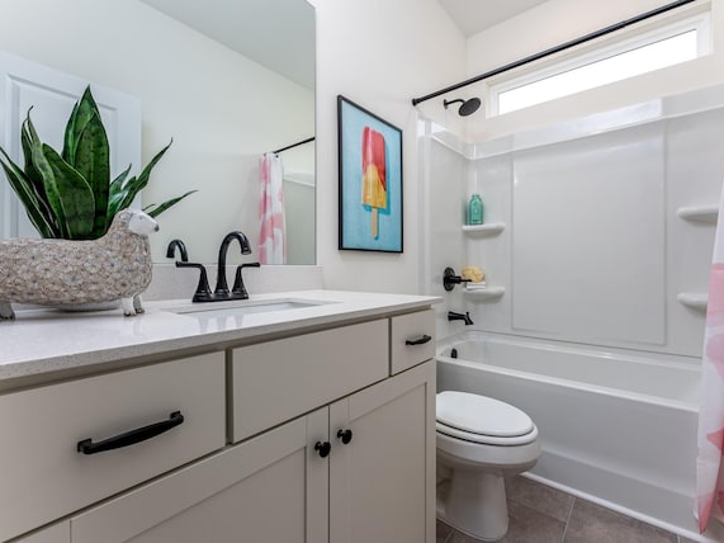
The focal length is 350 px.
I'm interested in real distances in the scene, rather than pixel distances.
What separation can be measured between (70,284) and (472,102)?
2.04m

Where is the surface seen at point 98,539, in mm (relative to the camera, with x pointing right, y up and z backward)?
(-326, -333, -452)

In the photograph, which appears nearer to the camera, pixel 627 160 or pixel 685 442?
pixel 685 442

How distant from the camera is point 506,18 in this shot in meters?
2.33

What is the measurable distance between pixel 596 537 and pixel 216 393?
1.52 meters

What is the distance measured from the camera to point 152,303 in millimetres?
955

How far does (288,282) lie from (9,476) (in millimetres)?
968

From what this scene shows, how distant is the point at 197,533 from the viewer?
55cm

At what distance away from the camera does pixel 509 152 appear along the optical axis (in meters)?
2.34

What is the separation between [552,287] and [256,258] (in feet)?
5.98

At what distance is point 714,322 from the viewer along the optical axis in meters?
1.18

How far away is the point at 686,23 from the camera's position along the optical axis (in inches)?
72.8

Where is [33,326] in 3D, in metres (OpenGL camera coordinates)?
(-0.54, -0.09, -0.61)

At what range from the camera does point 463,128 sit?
2558 millimetres

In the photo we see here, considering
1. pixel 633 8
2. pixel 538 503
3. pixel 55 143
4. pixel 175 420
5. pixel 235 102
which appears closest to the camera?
pixel 175 420

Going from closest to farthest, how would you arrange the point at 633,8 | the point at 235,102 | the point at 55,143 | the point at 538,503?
the point at 55,143 < the point at 235,102 < the point at 538,503 < the point at 633,8

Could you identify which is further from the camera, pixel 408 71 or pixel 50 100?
pixel 408 71

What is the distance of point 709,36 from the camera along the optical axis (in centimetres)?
177

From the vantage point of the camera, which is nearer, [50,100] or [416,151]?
[50,100]

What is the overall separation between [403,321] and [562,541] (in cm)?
109

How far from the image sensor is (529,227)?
2273 mm

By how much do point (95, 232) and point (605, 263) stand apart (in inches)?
91.8

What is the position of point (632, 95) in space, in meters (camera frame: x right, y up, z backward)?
(1.53, 1.00, -1.96)
